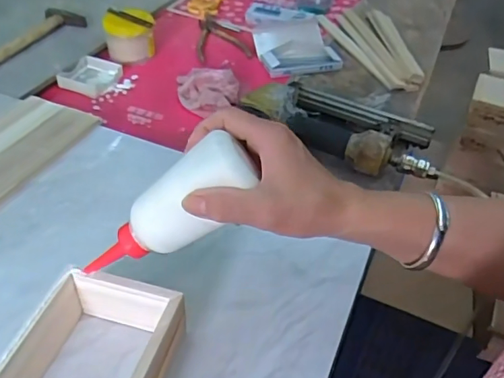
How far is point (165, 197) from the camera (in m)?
0.349
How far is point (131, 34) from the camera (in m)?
0.771
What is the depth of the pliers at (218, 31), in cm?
87.7
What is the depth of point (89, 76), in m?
0.745
